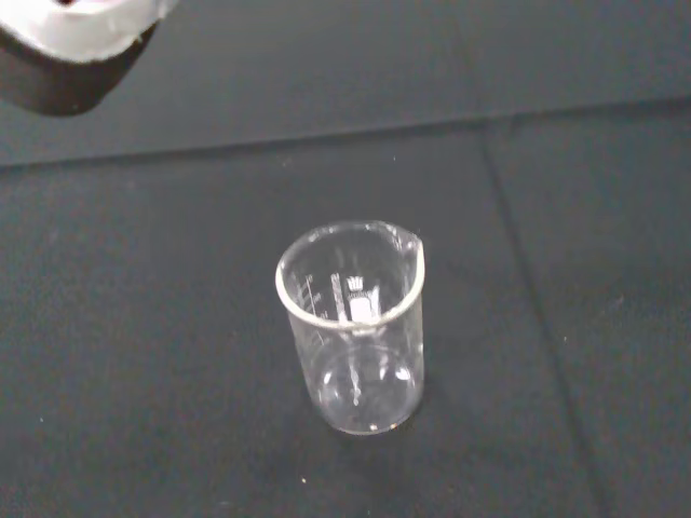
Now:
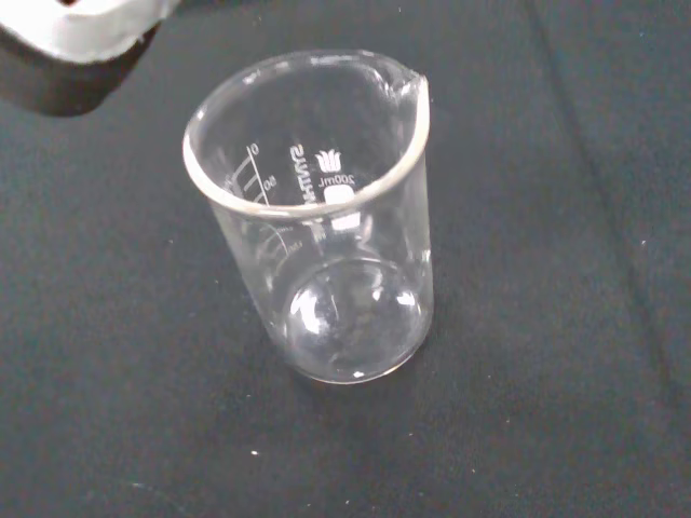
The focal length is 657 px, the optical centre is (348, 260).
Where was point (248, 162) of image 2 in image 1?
[306, 286]
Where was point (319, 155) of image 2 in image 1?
[348, 279]
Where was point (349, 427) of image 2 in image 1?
[367, 464]
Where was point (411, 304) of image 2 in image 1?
[408, 380]
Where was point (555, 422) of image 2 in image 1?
[504, 460]
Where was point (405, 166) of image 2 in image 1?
[410, 299]
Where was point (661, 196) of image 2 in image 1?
[578, 306]
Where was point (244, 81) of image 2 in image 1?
[309, 239]
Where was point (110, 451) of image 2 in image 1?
[202, 480]
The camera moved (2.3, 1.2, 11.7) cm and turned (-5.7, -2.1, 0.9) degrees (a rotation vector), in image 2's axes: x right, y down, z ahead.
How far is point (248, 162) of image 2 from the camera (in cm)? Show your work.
In image 1: (306, 286)
Lens distortion: small
With the camera's turn undone = (306, 286) rotated by (5.7, 2.1, -0.9) degrees = (330, 221)
Disparity in x = 330 − 248 = 82 px
Pixels from centre = 330 − 348 = -18 px
Depth = (focal length × move right − pixels from centre × move ahead) ÷ disparity = (657 × 2.3 − (-18) × 11.7) ÷ 82 = (1511.1 − (-210.6)) ÷ 82 = 1721.7 ÷ 82 = 21.0 cm
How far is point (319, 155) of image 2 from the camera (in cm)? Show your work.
In image 1: (348, 279)
Lens distortion: small
With the camera's turn undone = (348, 279) rotated by (5.7, 2.1, -0.9) degrees = (372, 213)
Disparity in y = 213 − 155 = 58 px
Pixels from centre = 213 − 260 = -47 px
Depth = (focal length × move down − pixels from centre × move ahead) ÷ disparity = (657 × 1.2 − (-47) × 11.7) ÷ 58 = (788.4 − (-549.9)) ÷ 58 = 1338.3 ÷ 58 = 23.1 cm
